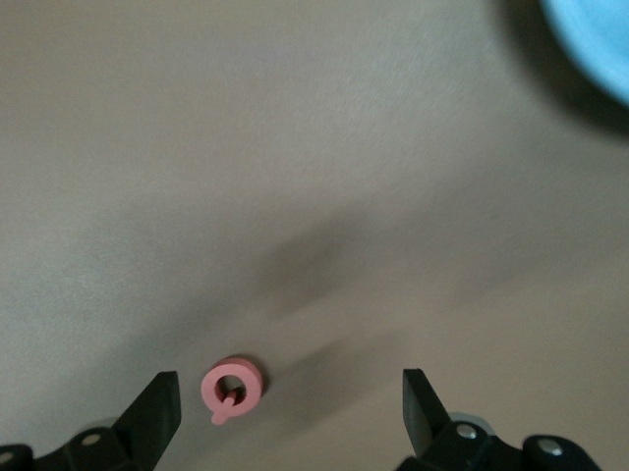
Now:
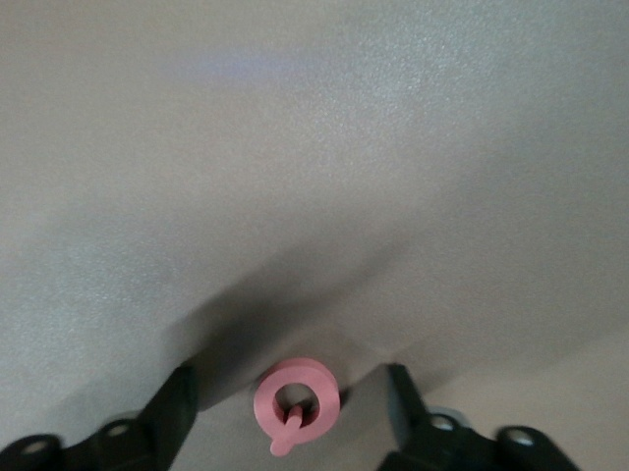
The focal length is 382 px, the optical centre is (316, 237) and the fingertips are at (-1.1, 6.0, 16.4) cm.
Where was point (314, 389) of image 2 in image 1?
[244, 380]
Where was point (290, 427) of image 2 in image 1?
[226, 405]
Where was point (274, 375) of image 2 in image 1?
[217, 368]
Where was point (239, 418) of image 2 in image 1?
[191, 397]
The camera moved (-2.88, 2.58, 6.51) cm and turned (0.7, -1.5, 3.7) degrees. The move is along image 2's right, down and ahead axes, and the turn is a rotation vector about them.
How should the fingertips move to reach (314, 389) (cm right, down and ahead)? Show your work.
Same point in image 1: (244, 380)
Lens distortion: small
Without the rotation = (244, 380) rotated by (-0.7, 1.5, -3.7) degrees = (263, 389)
Shift in x = 263 - 314 = -51 px
Pixels from centre = 263 - 316 = -53 px
Depth = (focal length × move right - pixels from centre × move ahead) / shift = (382 × (-2.88) - (-53) × 6.51) / (-51) = (-1100.16 - (-345.03)) / (-51) = -755.13 / (-51) = 14.8 cm
Right of the camera = (x - centre x) × depth / focal length = (314 - 316) × 14.8 / 382 = -0.1 cm
Down from the camera = (y - centre y) × depth / focal length = (389 - 237) × 14.8 / 382 = 5.9 cm
From the fingertips = (right, down, depth) - fingertips = (-0.1, 5.9, 14.8) - (-1.1, 6.0, 16.4) = (1.0, -0.1, -1.6) cm
Between the fingers? yes
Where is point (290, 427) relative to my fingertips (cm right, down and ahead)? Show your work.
Same point in image 1: (226, 405)
Lens distortion: small
Without the rotation = (226, 405) rotated by (-0.7, 1.5, -3.7) degrees = (247, 415)
Shift in x = 247 - 290 = -43 px
Pixels from centre = 247 - 316 = -69 px
Depth = (focal length × move right - pixels from centre × move ahead) / shift = (382 × (-2.88) - (-69) × 6.51) / (-43) = (-1100.16 - (-449.19)) / (-43) = -650.97 / (-43) = 15.1 cm
Right of the camera = (x - centre x) × depth / focal length = (290 - 316) × 15.1 / 382 = -1.0 cm
Down from the camera = (y - centre y) × depth / focal length = (427 - 237) × 15.1 / 382 = 7.5 cm
From the fingertips = (right, down, depth) - fingertips = (-1.0, 7.5, 15.1) - (-1.1, 6.0, 16.4) = (0.1, 1.5, -1.3) cm
Between the fingers? maybe
